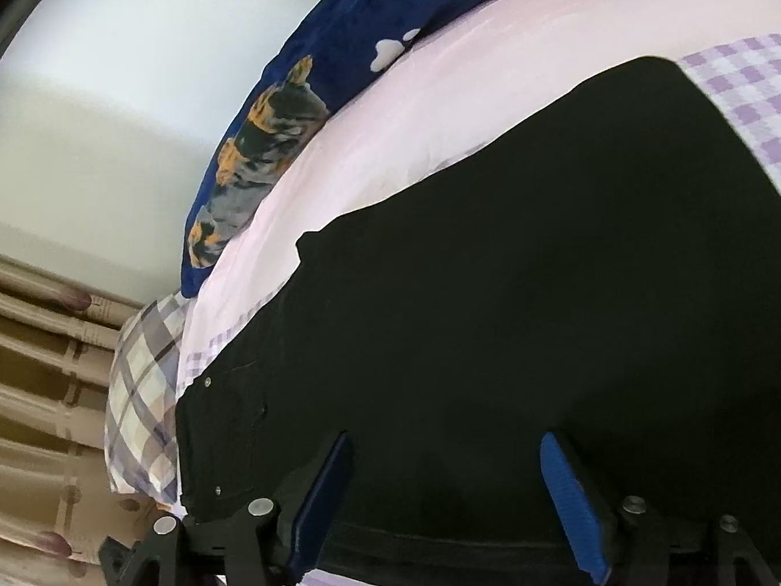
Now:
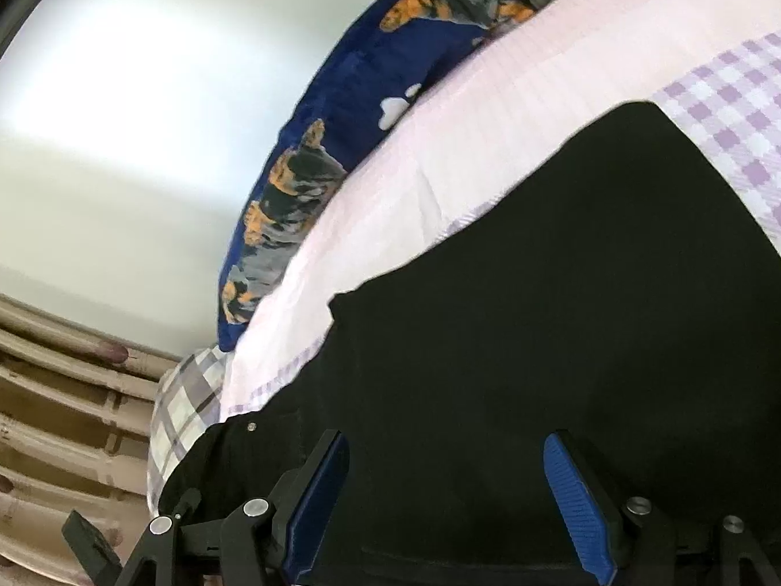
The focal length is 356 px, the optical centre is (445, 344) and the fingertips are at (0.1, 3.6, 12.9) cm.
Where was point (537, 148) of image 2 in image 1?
[543, 94]
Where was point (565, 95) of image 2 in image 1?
[578, 50]
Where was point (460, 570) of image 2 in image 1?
[429, 544]
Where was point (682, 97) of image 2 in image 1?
[703, 68]
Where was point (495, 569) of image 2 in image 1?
[467, 545]
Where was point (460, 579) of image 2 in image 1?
[430, 556]
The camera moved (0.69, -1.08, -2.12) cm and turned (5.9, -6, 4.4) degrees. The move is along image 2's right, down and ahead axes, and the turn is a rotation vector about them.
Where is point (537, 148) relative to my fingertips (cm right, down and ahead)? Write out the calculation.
In image 1: (543, 94)
Lens distortion: too large to triangulate
Estimated depth ≈ 20.4 cm
Right of the camera ≈ 6.1 cm
Down from the camera ≈ -13.0 cm
From the fingertips = (right, down, depth) - fingertips = (6.1, -13.0, 20.4) - (0.1, 3.6, 12.9) = (6.0, -16.6, 7.5) cm
Between the fingers? no
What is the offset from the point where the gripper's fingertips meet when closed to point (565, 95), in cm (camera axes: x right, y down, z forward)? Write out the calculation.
In image 1: (578, 50)
Lens distortion: too large to triangulate
Estimated depth ≈ 19.6 cm
Right of the camera ≈ 8.6 cm
Down from the camera ≈ -17.7 cm
From the fingertips = (right, down, depth) - fingertips = (8.6, -17.7, 19.6) - (0.1, 3.6, 12.9) = (8.5, -21.3, 6.7) cm
Between the fingers? no
